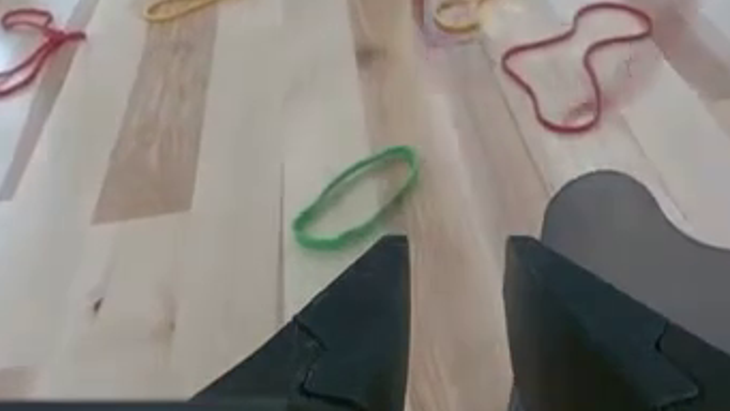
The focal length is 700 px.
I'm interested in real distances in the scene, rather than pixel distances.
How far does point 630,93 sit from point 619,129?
1.32 inches

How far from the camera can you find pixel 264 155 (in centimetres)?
35.5

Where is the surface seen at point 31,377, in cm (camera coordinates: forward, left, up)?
(27.2, 12.5, -6.4)

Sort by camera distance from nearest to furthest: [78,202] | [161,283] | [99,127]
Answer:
[161,283]
[78,202]
[99,127]

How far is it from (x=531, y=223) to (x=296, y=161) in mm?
120

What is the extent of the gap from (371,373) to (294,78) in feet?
1.156

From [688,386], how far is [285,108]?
336mm

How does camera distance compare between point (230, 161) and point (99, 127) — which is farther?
point (99, 127)

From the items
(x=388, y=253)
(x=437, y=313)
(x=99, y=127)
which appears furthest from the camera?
(x=99, y=127)

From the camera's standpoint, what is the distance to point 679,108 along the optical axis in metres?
0.351

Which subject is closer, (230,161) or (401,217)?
(401,217)

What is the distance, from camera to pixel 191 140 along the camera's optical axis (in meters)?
0.370

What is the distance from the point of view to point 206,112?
38.7 centimetres

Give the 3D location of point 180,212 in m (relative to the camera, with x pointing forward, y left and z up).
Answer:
(0.331, 0.086, -0.003)

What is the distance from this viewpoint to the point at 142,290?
298mm

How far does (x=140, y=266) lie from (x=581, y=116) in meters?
0.225

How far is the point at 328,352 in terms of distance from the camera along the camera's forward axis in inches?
2.73

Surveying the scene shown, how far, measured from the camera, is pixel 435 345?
0.869 ft

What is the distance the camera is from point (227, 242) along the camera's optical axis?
31.3 centimetres

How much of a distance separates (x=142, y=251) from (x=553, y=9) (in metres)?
0.290

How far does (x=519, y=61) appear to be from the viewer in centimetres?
39.6

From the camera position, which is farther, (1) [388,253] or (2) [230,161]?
(2) [230,161]

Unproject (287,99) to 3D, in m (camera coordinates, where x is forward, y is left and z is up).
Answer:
(0.388, 0.043, 0.060)
